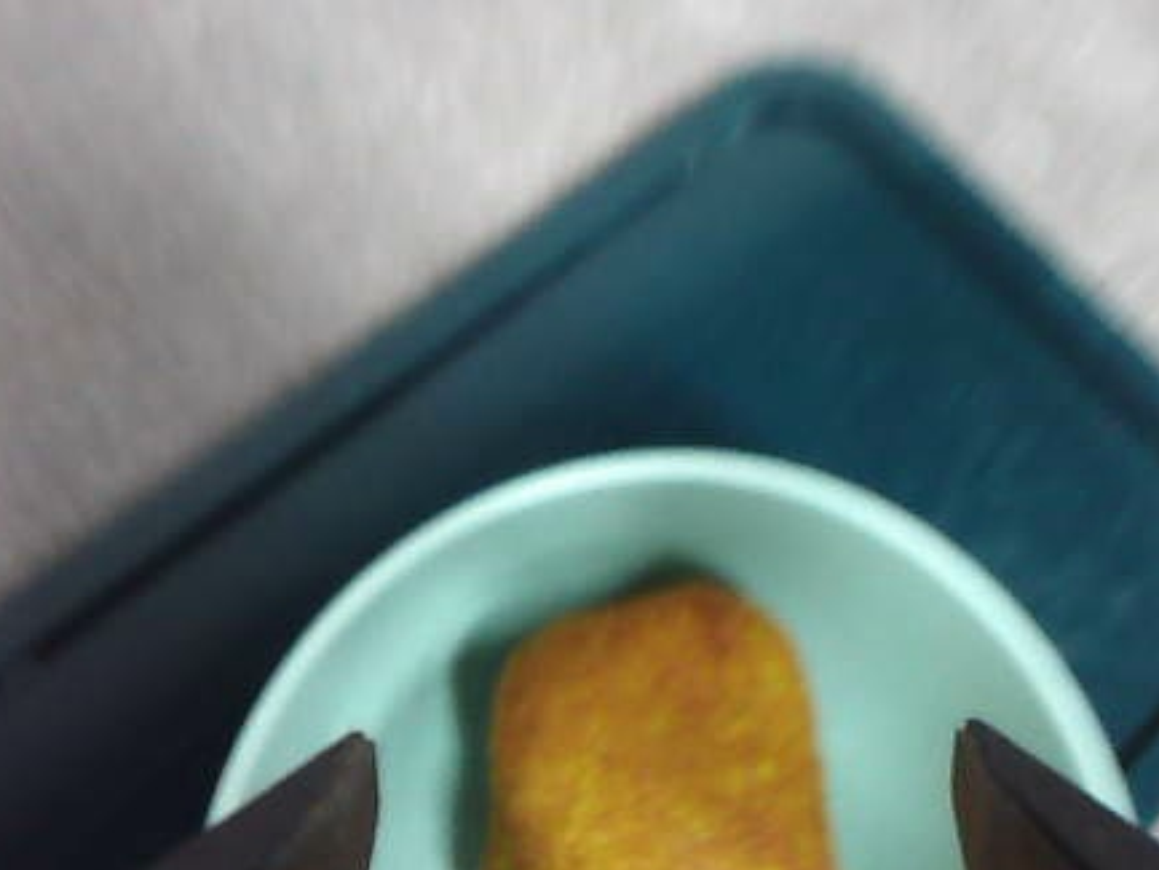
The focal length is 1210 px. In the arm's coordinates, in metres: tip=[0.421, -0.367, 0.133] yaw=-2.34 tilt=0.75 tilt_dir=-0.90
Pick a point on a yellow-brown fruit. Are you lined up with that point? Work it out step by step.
Yellow-brown fruit: at (657, 833)
Going straight down, the gripper lands at: (639, 817)
Gap right in the image ≈ 0.003 m
Gap up in the image ≈ -0.003 m
Image right, in the arm's axes = (cos(yaw), sin(yaw)) = (cos(-2.34), sin(-2.34)) = (-0.696, -0.718)
Image up, in the arm's axes = (-sin(yaw), cos(yaw)) = (0.718, -0.696)
Move = gap right × image right + gap up × image up = 0.003 × (-0.696, -0.718) + (-0.003) × (0.718, -0.696) = (-0.004, 0.000) m
Goal = tip + move = (0.421, -0.367) + (-0.004, 0.000) = (0.417, -0.367) m
Distance to move = √((-0.004)² + 0.000²) = 0.004 m
Lined up (within 0.02 m)? 0.004 < 0.02, so yes
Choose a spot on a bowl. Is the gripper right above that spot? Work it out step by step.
Bowl: at (919, 603)
Going straight down, the gripper lands at: (639, 817)
Gap right in the image ≈ 0.043 m
Gap up in the image ≈ 0.032 m
Image right, in the arm's axes = (cos(yaw), sin(yaw)) = (cos(-2.34), sin(-2.34)) = (-0.696, -0.718)
Image up, in the arm's axes = (-sin(yaw), cos(yaw)) = (0.718, -0.696)
Move = gap right × image right + gap up × image up = 0.043 × (-0.696, -0.718) + 0.032 × (0.718, -0.696) = (-0.007, -0.053) m
Goal = tip + move = (0.421, -0.367) + (-0.007, -0.053) = (0.414, -0.420) m
Distance to move = √((-0.007)² + (-0.053)²) = 0.053 m
Lined up (within 0.02 m)? 0.053 ≥ 0.02, so no
